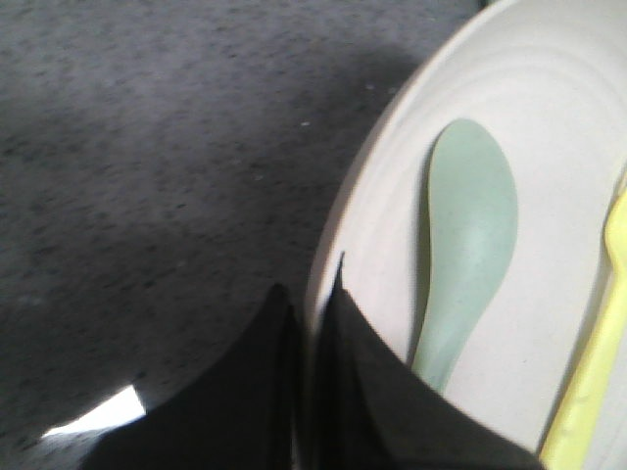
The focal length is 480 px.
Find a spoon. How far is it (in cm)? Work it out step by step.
Position in the image: (473, 205)
Edges: (460, 352), (478, 125)
Size in the image = √((478 − 460)² + (352 − 125)²) = 228 px
True size ≈ 7.9 cm
Depth = focal length × true size ÷ size in the image = 480 × 7.9 ÷ 228 = 16.6 cm
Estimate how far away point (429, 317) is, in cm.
16.2
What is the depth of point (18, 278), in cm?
16.6
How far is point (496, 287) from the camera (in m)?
0.173
